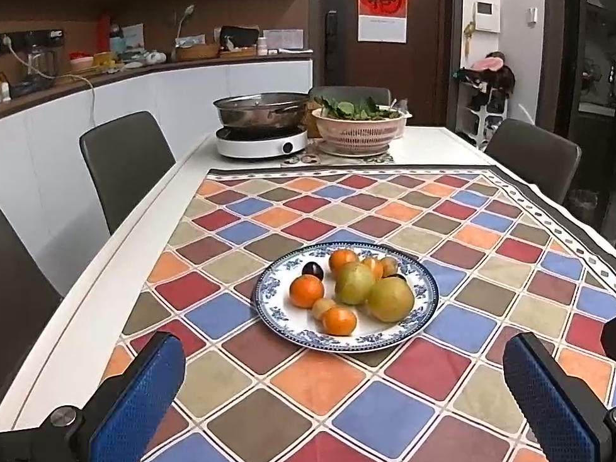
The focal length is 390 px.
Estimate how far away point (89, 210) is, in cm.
123.3
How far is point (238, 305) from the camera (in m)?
0.448
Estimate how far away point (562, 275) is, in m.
0.509
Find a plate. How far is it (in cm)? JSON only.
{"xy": [412, 323], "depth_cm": 40.5}
